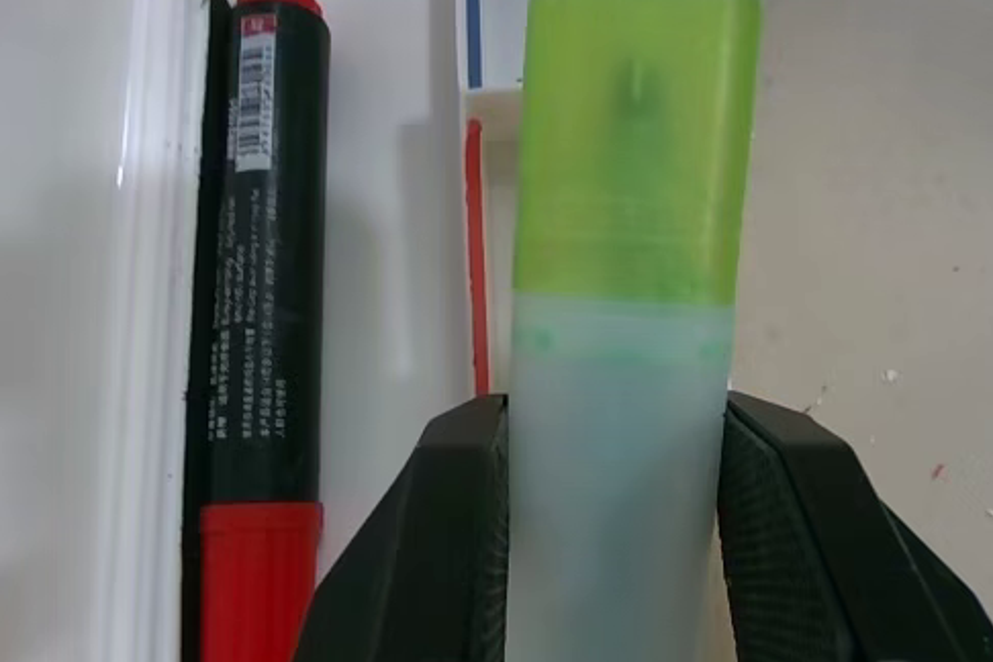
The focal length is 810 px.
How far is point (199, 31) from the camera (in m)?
0.153
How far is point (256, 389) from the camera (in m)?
0.130
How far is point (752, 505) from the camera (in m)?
0.083
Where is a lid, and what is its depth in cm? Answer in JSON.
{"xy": [638, 62], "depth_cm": 9.2}
